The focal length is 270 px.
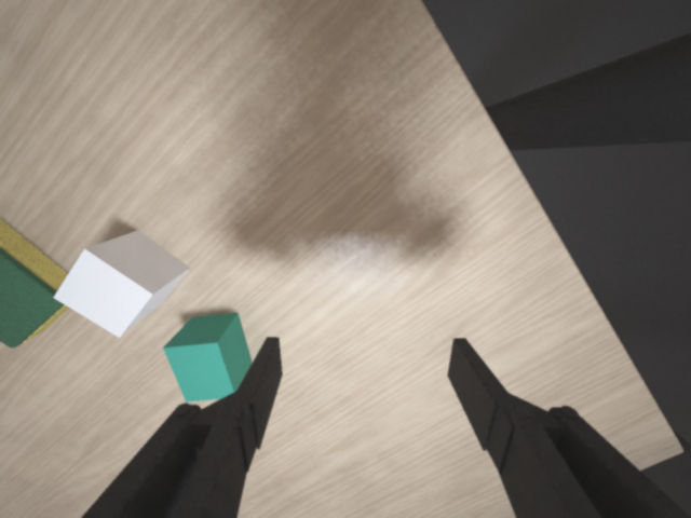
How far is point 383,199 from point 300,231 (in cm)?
7.1

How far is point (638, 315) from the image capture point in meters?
1.169

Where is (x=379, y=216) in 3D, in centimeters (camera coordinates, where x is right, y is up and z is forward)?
(2.7, 3.4, 21.2)

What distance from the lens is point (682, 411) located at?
137.4 cm

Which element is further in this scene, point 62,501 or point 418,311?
point 62,501

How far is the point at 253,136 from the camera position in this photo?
0.629ft

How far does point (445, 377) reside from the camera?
27.1 centimetres

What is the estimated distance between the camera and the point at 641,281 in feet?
3.644

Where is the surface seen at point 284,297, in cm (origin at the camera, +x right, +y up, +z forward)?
(-5.4, -3.4, 23.7)

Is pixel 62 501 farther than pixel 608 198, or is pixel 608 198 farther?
pixel 608 198

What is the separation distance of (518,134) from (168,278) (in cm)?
50.7

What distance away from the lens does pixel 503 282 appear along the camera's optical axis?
9.20 inches

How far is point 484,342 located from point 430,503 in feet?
0.824

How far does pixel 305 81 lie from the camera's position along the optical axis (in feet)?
0.590

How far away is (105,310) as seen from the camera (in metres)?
0.186

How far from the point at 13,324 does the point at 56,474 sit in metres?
0.240

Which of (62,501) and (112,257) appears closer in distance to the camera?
(112,257)
